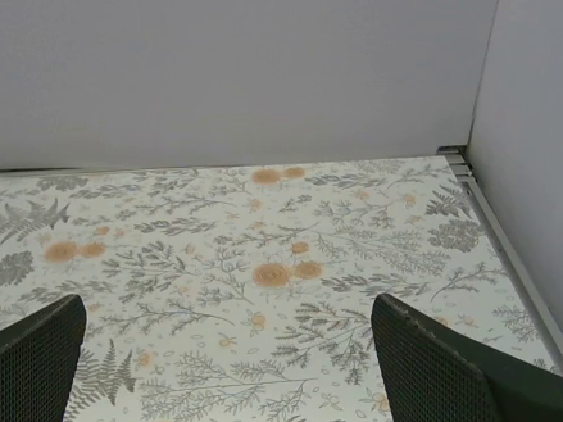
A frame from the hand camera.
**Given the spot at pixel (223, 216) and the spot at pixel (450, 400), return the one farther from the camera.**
The spot at pixel (223, 216).

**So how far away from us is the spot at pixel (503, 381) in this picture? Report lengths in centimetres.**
8.5 cm.

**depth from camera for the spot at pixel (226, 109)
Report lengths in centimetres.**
72.6 cm.

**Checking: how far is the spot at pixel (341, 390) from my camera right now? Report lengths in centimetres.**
42.7 cm.

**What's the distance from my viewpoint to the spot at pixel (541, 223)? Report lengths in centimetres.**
55.4 cm.

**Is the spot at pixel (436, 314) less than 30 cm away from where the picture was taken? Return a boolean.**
False

